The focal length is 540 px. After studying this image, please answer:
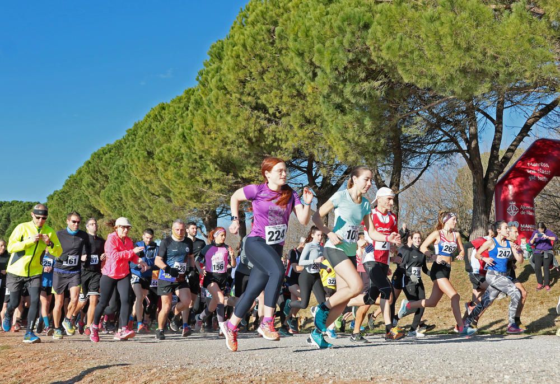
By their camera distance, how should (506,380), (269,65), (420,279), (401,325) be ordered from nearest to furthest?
(506,380), (420,279), (401,325), (269,65)

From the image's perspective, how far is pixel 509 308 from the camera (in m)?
8.81

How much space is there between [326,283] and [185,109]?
20130 mm

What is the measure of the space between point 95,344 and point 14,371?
2270mm

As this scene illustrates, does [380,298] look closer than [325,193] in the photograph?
Yes

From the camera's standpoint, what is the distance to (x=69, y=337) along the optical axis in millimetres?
9625

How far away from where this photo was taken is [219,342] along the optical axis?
318 inches

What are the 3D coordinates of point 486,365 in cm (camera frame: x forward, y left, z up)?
(454, -174, -146)

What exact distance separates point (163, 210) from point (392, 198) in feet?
77.1

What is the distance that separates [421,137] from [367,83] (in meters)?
4.96

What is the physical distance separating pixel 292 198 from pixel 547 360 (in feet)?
9.38

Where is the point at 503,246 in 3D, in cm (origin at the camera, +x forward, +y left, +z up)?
(865, -357, -87)

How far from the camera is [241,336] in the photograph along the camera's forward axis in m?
9.44

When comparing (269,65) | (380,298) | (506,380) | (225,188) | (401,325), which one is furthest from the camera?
(225,188)

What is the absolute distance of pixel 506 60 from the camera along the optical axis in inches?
408

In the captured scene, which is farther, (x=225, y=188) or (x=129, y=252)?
(x=225, y=188)

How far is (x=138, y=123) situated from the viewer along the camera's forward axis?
38594 mm

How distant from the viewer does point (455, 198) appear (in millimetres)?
31234

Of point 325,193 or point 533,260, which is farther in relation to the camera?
point 325,193

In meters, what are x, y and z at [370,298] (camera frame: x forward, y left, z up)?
(7.36, -1.23, -1.45)

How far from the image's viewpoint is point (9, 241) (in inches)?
324

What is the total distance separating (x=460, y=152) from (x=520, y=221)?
9.82ft

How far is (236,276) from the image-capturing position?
9.90 meters
